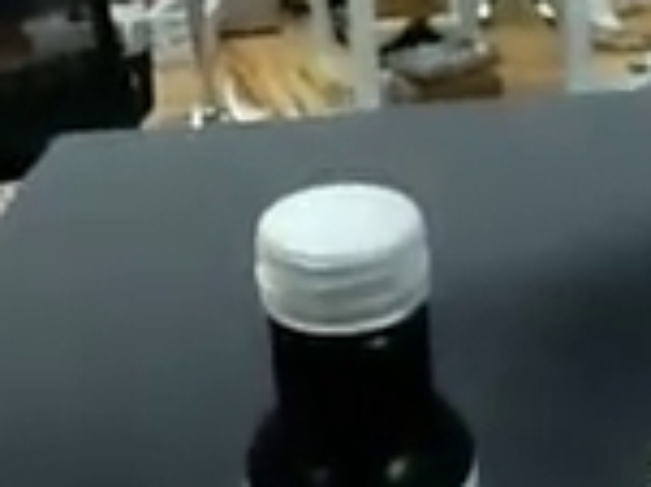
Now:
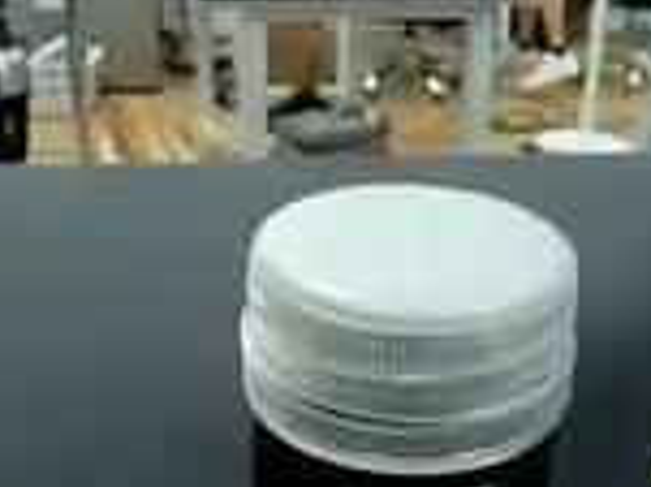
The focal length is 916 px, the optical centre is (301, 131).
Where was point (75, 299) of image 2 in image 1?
[198, 245]
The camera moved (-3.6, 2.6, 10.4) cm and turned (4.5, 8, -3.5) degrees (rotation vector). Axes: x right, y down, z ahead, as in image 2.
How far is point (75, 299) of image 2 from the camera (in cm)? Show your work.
In image 1: (198, 245)
Lens distortion: too large to triangulate
Depth ≈ 51.0 cm
